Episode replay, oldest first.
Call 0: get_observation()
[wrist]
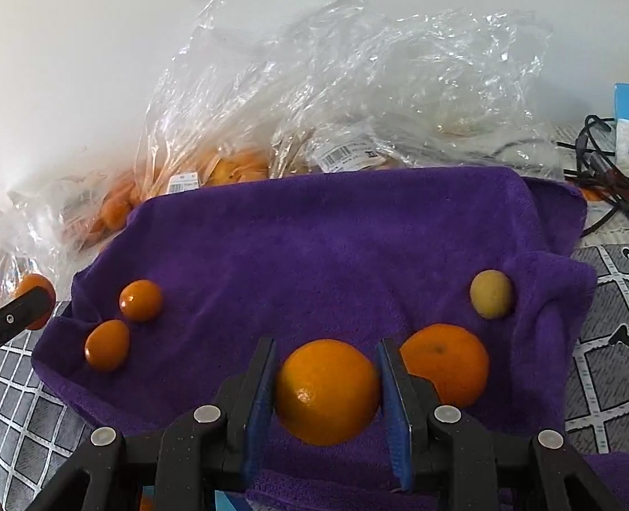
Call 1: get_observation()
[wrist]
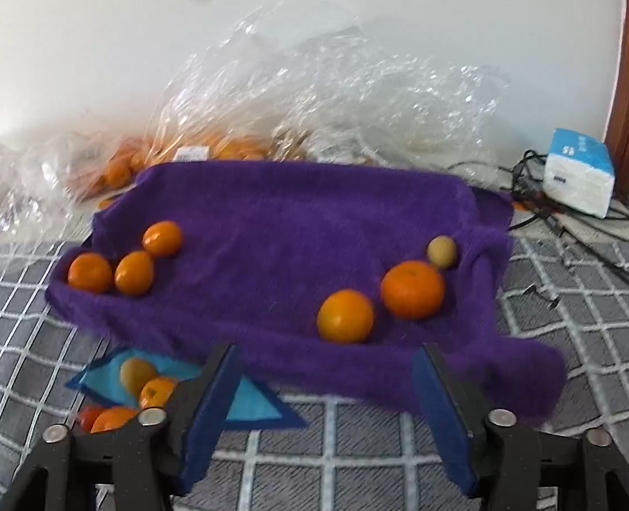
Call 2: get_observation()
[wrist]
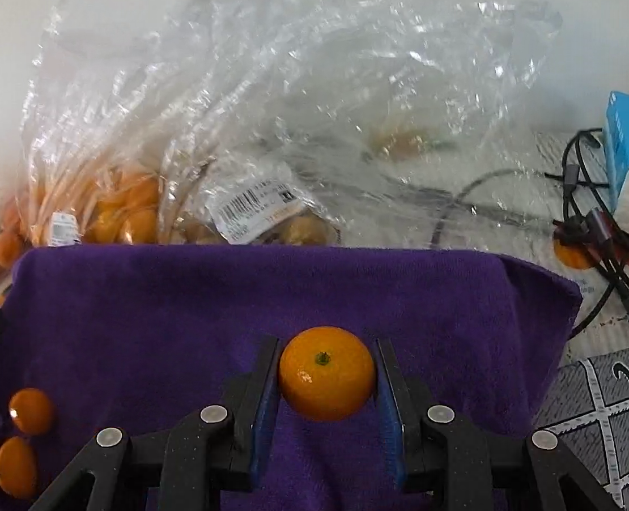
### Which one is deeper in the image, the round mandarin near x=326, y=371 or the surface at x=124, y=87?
surface at x=124, y=87

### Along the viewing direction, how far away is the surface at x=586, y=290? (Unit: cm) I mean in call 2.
16.0

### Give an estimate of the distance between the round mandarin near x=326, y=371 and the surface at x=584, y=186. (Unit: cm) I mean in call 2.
24.4

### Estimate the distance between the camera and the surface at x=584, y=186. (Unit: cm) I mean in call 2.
20.3

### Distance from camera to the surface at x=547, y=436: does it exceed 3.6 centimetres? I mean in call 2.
yes

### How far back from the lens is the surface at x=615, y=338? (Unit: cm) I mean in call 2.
13.6

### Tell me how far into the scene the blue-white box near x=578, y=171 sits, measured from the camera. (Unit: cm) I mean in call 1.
29.9

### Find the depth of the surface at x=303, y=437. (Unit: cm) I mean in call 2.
14.0

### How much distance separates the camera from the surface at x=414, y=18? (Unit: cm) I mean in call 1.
35.8

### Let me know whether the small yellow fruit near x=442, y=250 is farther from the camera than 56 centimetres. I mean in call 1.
no

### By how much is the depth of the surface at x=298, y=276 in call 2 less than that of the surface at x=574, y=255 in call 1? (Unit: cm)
9.3

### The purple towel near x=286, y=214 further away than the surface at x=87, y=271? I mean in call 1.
yes

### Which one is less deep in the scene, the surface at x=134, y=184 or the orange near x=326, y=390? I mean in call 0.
orange near x=326, y=390

